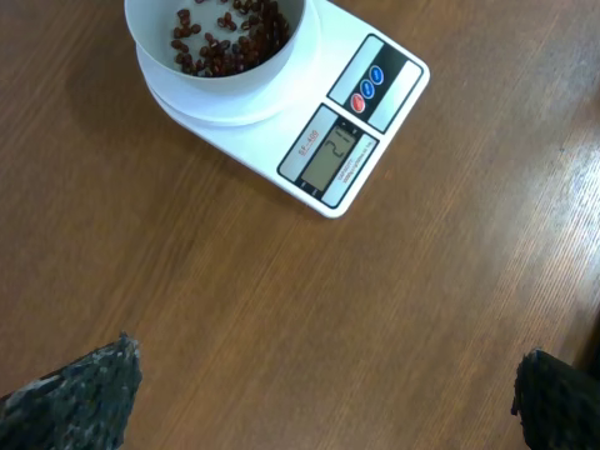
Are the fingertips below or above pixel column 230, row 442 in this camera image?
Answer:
above
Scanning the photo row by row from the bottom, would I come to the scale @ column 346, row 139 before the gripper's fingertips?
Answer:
no
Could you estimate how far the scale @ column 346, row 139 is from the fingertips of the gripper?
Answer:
~0.251 m
